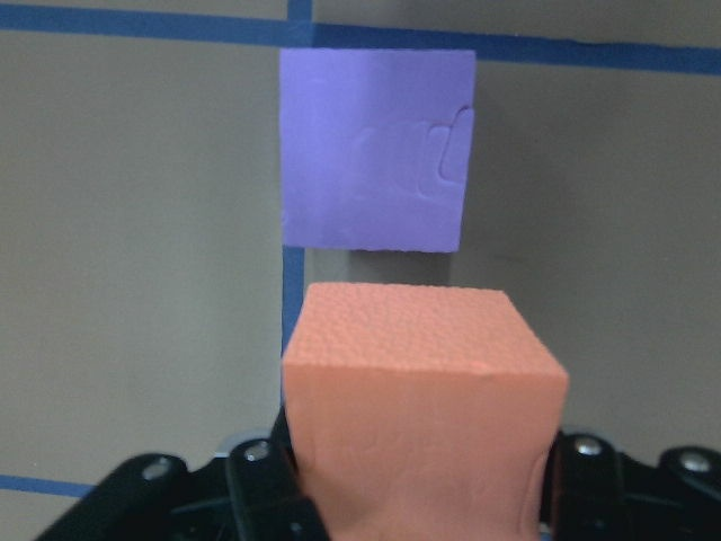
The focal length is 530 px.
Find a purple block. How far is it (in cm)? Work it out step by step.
Pixel: (377, 145)
Endpoints: (375, 250), (377, 50)
Apparent size = √((377 - 375)² + (250 - 50)²) = 200 px
Real size ≈ 6.1 cm
Depth = focal length · real size / apparent size = 530 · 6.1 / 200 = 16.2 cm
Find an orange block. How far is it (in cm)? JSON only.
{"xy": [423, 410], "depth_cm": 10.6}
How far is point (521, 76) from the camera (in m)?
0.213
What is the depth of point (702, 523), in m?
0.085
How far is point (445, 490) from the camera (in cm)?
11.3
